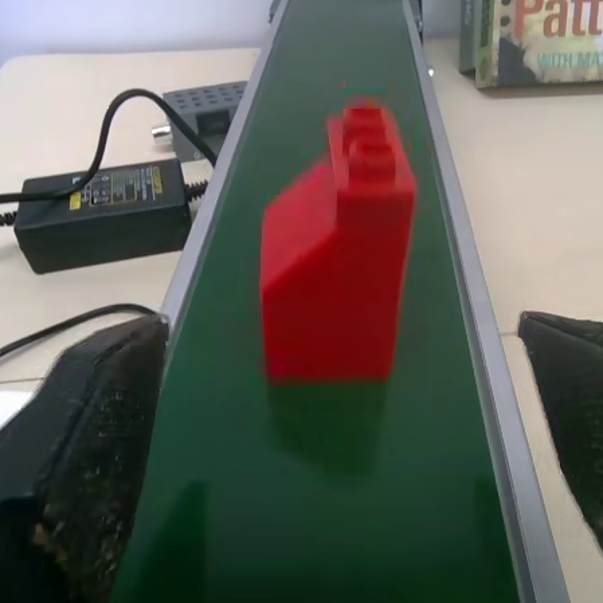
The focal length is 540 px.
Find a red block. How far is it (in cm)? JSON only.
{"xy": [339, 227], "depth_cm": 10.4}
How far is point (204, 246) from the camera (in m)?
0.17
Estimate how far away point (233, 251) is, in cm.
17.1
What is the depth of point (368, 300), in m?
0.12
